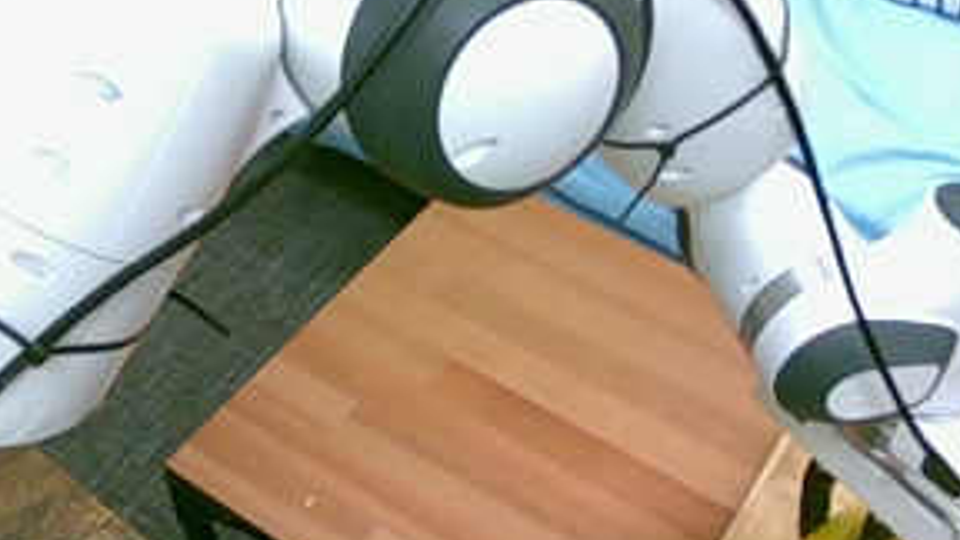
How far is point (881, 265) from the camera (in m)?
0.779
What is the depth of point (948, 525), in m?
0.885
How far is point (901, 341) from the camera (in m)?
0.763
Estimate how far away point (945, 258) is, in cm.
77.1
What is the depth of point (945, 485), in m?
0.854
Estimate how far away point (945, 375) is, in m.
0.789
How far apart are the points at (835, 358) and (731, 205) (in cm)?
18.7
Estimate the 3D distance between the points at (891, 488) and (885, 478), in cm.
0.8
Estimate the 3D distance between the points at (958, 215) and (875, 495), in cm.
24.5
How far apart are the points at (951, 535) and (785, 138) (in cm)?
41.7
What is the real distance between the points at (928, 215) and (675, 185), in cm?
25.1
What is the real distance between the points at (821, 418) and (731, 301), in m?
0.088
